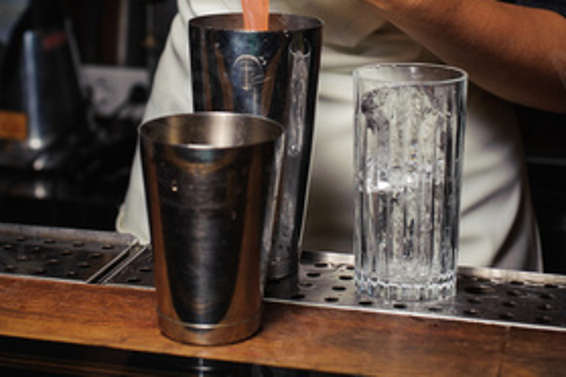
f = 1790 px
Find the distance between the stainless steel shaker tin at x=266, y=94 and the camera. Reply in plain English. The z-distance from the camera to the stainless steel shaker tin at x=266, y=94 is 1188 mm.
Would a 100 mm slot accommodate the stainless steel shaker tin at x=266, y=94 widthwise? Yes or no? yes
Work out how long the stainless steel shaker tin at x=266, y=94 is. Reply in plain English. A ruler laid along the stainless steel shaker tin at x=266, y=94 would read about 174 mm.
